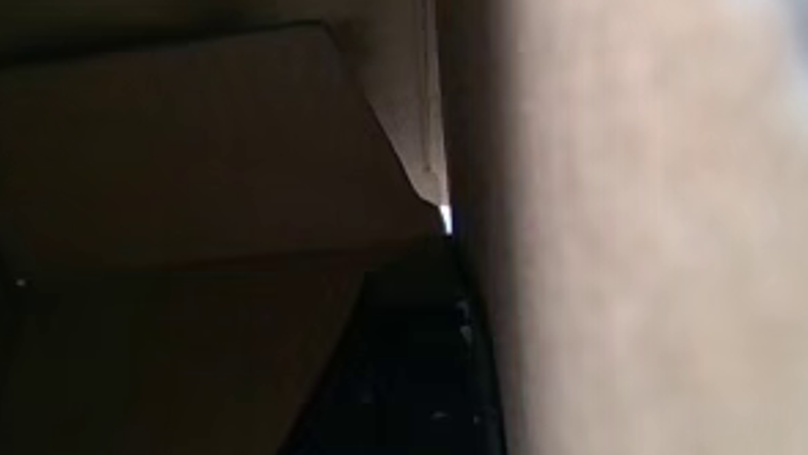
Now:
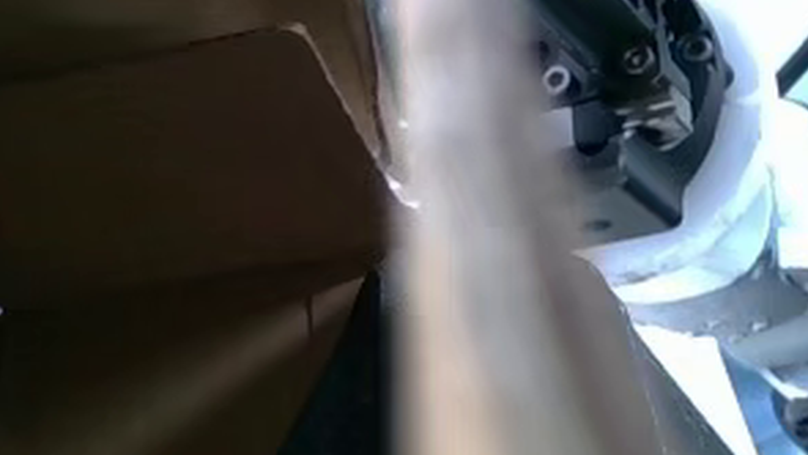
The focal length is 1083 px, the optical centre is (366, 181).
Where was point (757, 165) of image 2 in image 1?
hidden
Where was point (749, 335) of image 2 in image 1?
hidden
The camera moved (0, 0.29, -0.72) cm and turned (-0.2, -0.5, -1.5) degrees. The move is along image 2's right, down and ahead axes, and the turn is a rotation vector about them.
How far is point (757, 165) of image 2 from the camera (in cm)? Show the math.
Match in image 1: hidden, so can't triangulate
Depth by eye: about 19.6 cm
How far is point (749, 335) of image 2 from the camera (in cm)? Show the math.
Match in image 1: hidden, so can't triangulate
Depth by eye: about 26.4 cm
